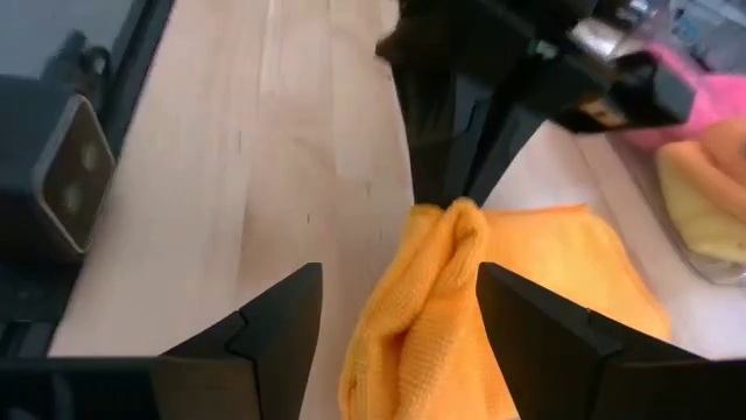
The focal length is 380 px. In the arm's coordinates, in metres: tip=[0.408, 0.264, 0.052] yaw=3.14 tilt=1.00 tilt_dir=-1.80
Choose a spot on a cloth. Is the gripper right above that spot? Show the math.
Cloth: at (713, 232)
Spot straight below the gripper: (376, 305)
Gap right in the picture ≈ 0.286 m
Gap up in the picture ≈ 0.104 m
Picture right, in the arm's axes = (cos(yaw), sin(yaw)) = (cos(3.14), sin(3.14)) = (-1.000, 0.002)
Picture up, in the arm's axes = (-sin(yaw), cos(yaw)) = (-0.002, -1.000)
Move = gap right × picture right + gap up × picture up = 0.286 × (-1.000, 0.002) + 0.104 × (-0.002, -1.000) = (-0.286, -0.103) m
Goal = tip + move = (0.408, 0.264) + (-0.286, -0.103) = (0.122, 0.161) m
Distance to move = √((-0.286)² + (-0.103)²) = 0.304 m
Lined up (within 0.02 m)? 0.304 ≥ 0.02, so no
